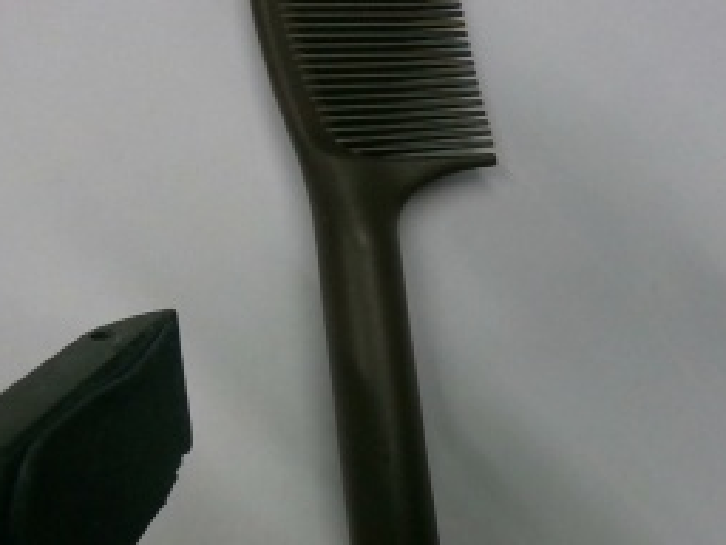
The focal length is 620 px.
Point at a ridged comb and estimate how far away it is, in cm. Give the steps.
Position in the image: (370, 9)
Edges: (298, 72), (467, 36)
Apparent size = sqrt((467 - 298)^2 + (72 - 36)^2) = 173 px
True size: about 4.3 cm
Depth = focal length * true size / apparent size = 620 * 4.3 / 173 = 15.4 cm
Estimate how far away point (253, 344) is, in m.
0.14
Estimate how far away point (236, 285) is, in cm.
14.1
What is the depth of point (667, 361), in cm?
15.3
